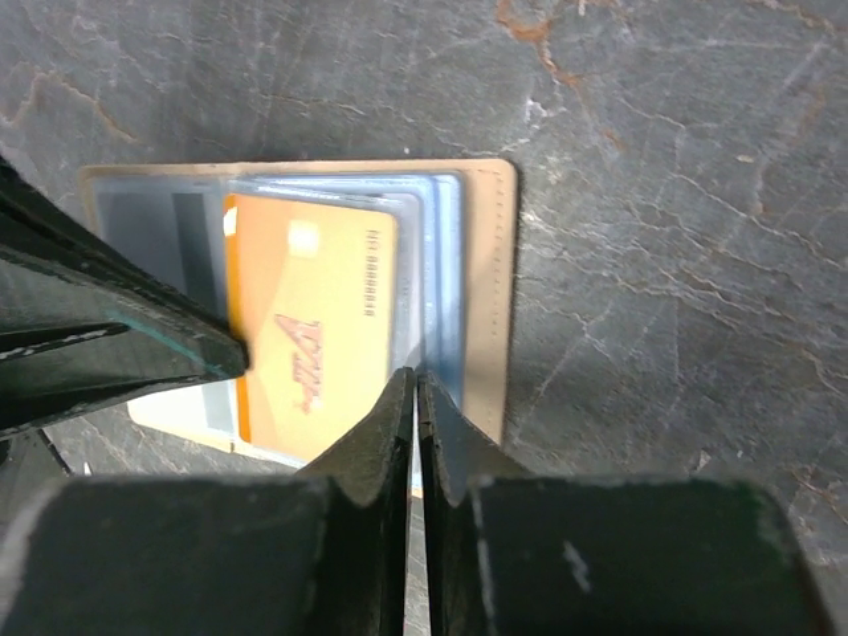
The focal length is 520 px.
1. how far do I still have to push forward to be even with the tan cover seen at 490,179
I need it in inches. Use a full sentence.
Moving straight along its axis, the tool tip reaches the level of the tan cover seen at 490,179 after 1.4 inches.
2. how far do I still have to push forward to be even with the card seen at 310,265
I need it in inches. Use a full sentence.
Moving straight along its axis, the tool tip reaches the level of the card seen at 310,265 after 1.1 inches.
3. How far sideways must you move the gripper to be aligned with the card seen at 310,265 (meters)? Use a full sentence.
Laterally, the card seen at 310,265 lies away from the gripper tips by 0.030 meters left.
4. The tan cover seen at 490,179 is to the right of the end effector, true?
Yes.
